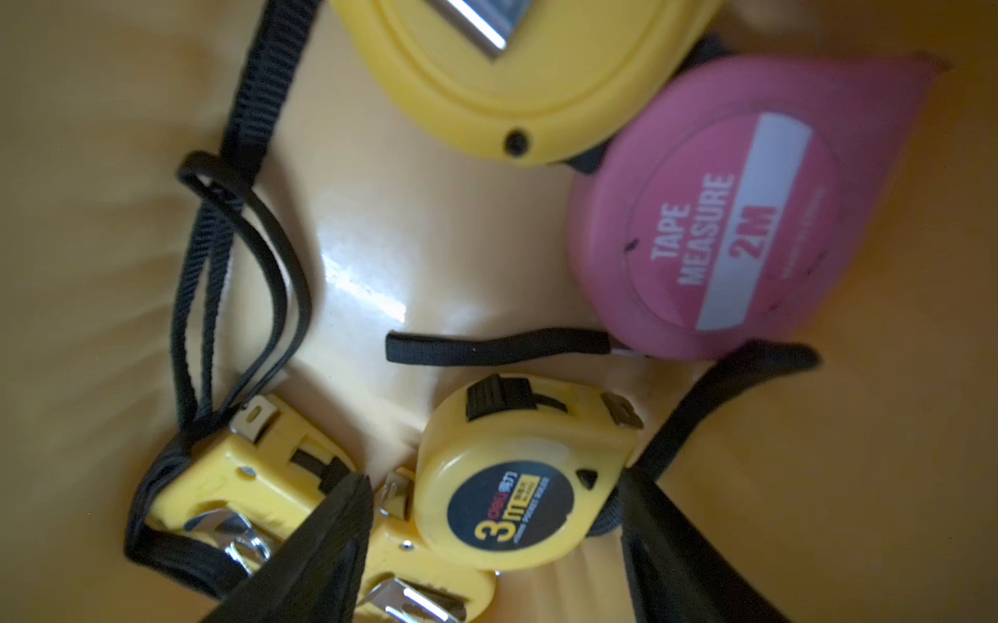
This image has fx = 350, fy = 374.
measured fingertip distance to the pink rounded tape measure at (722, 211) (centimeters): 8.7
